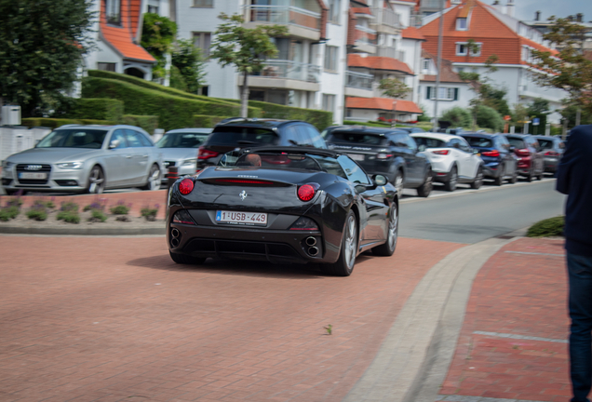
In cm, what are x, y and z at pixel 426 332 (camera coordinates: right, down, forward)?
(107, 108, 639)

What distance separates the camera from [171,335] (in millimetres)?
5922

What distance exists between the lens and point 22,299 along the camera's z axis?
6980 millimetres

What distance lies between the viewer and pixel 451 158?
24.3 metres

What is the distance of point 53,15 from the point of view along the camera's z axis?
2788 cm

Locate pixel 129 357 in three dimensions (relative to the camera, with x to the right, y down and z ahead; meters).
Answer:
(-1.13, 1.07, 5.30)

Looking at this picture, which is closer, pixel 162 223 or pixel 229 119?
pixel 162 223

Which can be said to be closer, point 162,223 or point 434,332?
point 434,332

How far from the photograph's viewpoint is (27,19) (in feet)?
90.5

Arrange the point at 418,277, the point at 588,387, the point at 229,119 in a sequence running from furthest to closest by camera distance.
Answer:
the point at 229,119 > the point at 418,277 > the point at 588,387

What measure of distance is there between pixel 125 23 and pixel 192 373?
37.0m

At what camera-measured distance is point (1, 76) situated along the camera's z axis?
27.5m

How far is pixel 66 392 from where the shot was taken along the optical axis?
454 cm

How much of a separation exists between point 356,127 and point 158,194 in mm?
5151

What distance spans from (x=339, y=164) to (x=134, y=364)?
4.62 meters

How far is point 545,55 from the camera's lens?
15.4 metres

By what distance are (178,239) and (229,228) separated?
681 millimetres

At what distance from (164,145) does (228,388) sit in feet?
58.5

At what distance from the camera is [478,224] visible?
16.0 meters

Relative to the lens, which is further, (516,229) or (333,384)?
(516,229)

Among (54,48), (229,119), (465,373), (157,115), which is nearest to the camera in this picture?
(465,373)

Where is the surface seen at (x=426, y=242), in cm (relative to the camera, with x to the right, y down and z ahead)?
(213, 67, 1270)

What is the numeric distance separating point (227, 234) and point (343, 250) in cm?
129
